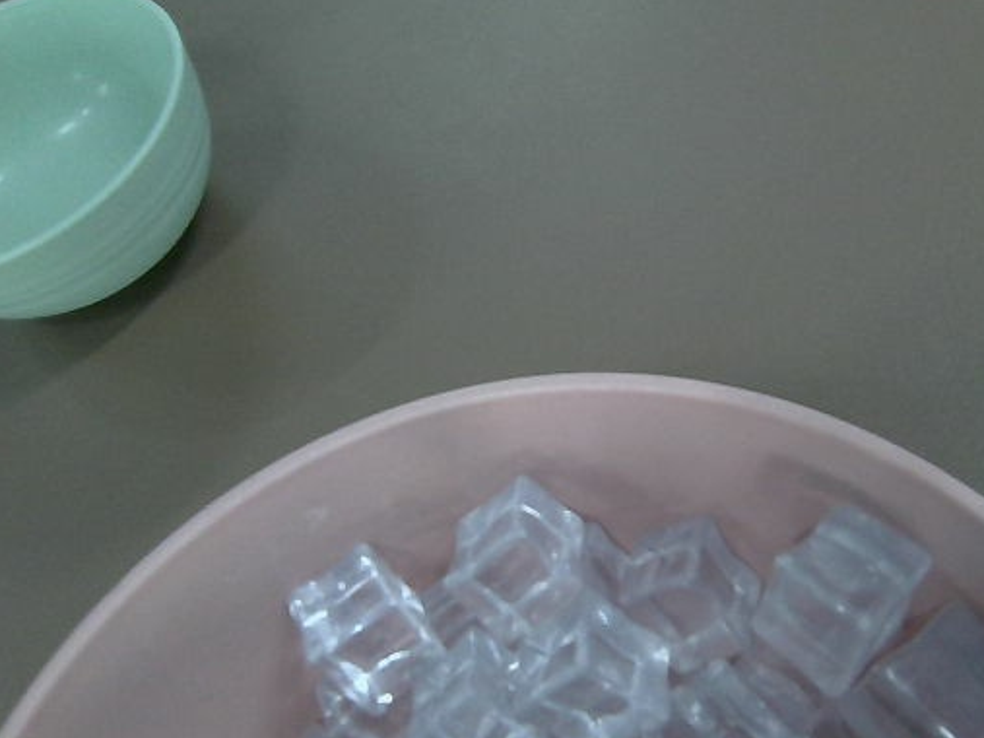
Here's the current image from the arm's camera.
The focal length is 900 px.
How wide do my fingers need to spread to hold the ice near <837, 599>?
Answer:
about 23 mm
